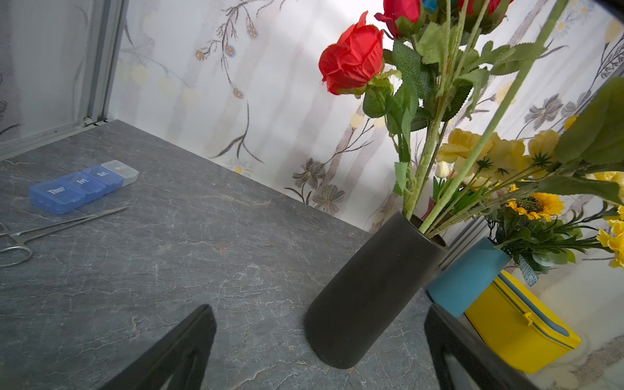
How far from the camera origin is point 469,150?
0.279 m

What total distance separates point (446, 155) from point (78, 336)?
0.429 metres

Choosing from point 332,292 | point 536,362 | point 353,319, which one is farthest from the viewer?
point 536,362

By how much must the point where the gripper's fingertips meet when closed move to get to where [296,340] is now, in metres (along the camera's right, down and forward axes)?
(-0.027, 0.136, 0.199)

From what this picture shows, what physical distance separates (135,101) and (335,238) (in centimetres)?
56.0

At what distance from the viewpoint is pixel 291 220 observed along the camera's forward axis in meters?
0.529

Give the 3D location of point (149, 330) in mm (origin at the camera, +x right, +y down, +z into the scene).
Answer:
(-167, 128, 217)

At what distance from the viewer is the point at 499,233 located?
0.520 m

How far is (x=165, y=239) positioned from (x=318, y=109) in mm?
439

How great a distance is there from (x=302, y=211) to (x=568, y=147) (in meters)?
0.489

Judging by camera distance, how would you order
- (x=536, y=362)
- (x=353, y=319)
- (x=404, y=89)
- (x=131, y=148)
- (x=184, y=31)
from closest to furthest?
1. (x=404, y=89)
2. (x=353, y=319)
3. (x=131, y=148)
4. (x=184, y=31)
5. (x=536, y=362)

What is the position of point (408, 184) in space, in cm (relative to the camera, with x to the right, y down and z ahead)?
(10.2, -0.9, 24.4)

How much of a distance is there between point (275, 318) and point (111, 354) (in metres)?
0.167

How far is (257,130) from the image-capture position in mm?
565

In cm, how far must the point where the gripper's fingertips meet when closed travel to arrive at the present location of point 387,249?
17.4

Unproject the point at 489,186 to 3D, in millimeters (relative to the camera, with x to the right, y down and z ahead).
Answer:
(210, -7, 266)

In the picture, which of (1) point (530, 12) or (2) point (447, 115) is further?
(1) point (530, 12)

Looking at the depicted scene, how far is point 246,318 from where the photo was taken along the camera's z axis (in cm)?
27.9

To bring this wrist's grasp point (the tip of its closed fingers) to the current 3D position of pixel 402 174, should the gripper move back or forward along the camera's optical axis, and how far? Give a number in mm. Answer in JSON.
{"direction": "forward", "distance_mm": 118}

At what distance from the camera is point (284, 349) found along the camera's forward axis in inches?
10.80

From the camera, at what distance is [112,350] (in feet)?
0.631

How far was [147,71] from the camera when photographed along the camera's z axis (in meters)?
0.471

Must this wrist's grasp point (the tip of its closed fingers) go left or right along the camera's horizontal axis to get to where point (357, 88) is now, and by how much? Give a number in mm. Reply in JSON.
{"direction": "right", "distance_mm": 43}

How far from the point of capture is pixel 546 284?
0.649 m

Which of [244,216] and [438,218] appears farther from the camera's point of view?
[244,216]

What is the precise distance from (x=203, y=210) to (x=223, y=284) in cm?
14.7

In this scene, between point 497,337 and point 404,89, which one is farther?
point 497,337
